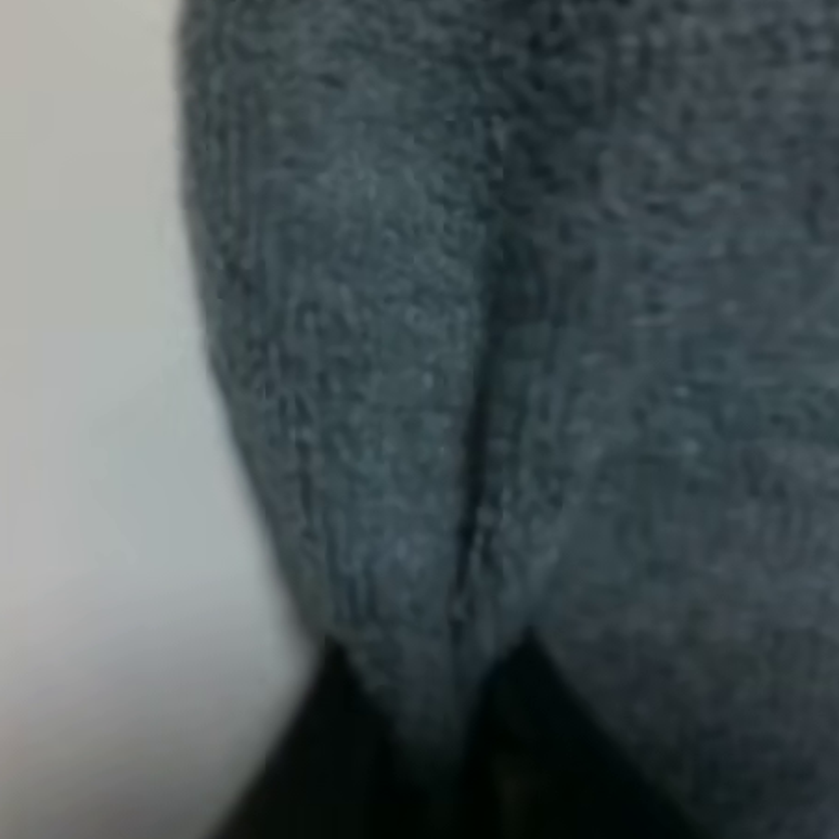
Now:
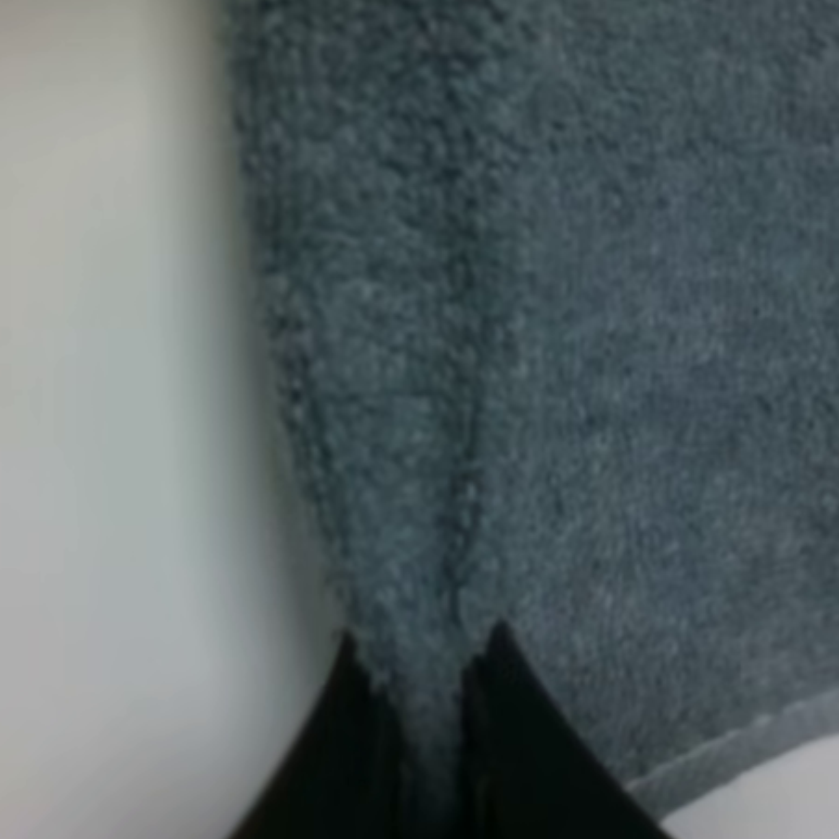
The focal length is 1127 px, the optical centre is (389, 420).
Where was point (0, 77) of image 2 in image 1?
out of view
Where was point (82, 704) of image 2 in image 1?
out of view
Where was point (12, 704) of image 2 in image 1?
out of view
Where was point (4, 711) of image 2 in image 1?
out of view
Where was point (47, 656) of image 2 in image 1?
out of view
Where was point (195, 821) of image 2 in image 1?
out of view
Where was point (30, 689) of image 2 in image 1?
out of view
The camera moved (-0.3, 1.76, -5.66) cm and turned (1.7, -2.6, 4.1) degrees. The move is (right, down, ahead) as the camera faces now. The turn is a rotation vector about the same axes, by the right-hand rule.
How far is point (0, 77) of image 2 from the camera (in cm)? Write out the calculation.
Same point in image 1: out of view, so can't triangulate
Depth by eye: about 16.0 cm
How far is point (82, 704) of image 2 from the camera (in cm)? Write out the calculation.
Same point in image 1: out of view, so can't triangulate
Depth by eye: about 17.9 cm
